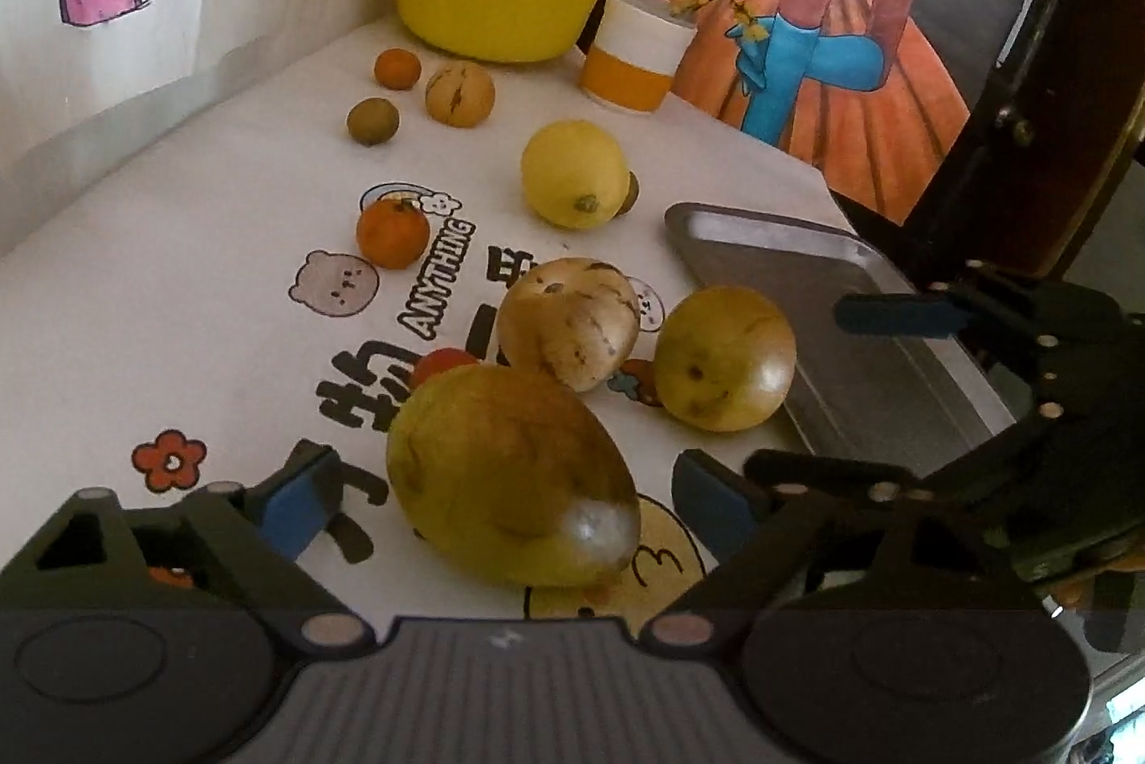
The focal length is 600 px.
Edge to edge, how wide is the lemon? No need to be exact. approx. 2 in
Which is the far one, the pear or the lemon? the lemon
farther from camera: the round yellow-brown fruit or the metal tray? the metal tray
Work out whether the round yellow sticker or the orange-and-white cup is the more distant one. the orange-and-white cup
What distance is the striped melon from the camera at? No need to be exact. approx. 7 in
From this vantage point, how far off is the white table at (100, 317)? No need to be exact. approx. 7 in
